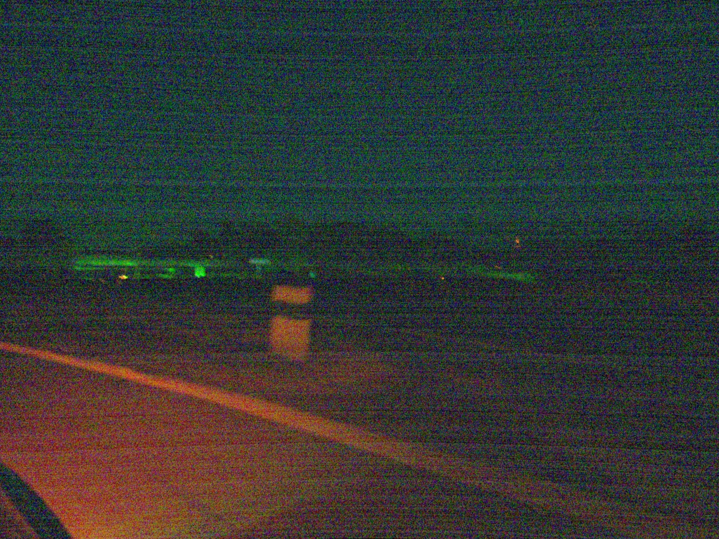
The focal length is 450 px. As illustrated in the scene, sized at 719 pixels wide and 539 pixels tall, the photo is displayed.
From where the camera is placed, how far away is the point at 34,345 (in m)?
9.04

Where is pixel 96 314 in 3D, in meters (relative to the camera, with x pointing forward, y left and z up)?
(17.99, 10.28, -1.70)

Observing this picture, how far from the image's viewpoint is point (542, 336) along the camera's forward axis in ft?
29.0

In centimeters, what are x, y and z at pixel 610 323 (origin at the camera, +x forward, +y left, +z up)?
(1068, -613, -128)

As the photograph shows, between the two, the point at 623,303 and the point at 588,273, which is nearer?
the point at 623,303

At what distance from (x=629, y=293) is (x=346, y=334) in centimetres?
977

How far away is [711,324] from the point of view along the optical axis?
9958 mm

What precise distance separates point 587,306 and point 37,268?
9204 cm

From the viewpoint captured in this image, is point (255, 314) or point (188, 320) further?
point (255, 314)

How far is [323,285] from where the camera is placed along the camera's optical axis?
31443mm

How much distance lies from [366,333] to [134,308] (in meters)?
13.4

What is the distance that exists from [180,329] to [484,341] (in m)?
7.38

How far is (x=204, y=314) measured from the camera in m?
13.8

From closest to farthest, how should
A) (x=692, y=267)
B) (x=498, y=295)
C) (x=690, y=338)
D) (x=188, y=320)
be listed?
(x=690, y=338), (x=188, y=320), (x=498, y=295), (x=692, y=267)

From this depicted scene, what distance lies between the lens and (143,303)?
70.6ft

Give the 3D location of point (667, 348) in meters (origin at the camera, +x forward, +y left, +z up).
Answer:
(7.25, -5.11, -1.27)

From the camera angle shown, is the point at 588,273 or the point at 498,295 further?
the point at 588,273

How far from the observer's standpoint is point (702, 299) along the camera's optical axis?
12088mm

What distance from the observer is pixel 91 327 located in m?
12.8

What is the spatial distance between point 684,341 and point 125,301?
25554mm

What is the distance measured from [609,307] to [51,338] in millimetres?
15164

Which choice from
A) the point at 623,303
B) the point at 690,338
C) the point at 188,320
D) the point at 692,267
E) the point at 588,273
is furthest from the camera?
the point at 588,273

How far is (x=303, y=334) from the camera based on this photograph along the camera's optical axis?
33.0 feet
